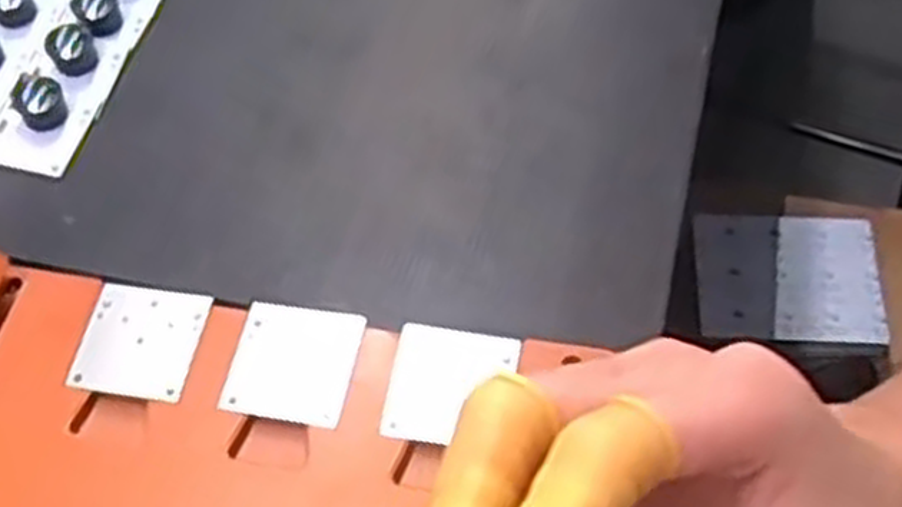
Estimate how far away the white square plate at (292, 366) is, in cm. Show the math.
Edge pixels: (306, 308), (278, 421)
Actual size ≈ 4.3 cm
Apparent size = sqrt((306 - 278)^2 + (421 - 308)^2) = 116 px
Focal length ≈ 1100 px
Distance from the camera = focal length * actual size / apparent size = 1100 * 4.3 / 116 = 40.8 cm
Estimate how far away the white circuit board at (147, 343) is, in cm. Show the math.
Edge pixels: (157, 289), (121, 397)
Actual size ≈ 4.3 cm
Apparent size = sqrt((157 - 121)^2 + (397 - 289)^2) = 114 px
Distance from the camera = focal length * actual size / apparent size = 1100 * 4.3 / 114 = 41.5 cm
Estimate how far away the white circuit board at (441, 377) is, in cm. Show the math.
Edge pixels: (397, 344), (516, 368)
Actual size ≈ 4.4 cm
Apparent size = sqrt((516 - 397)^2 + (368 - 344)^2) = 121 px
Distance from the camera = focal length * actual size / apparent size = 1100 * 4.4 / 121 = 40.0 cm
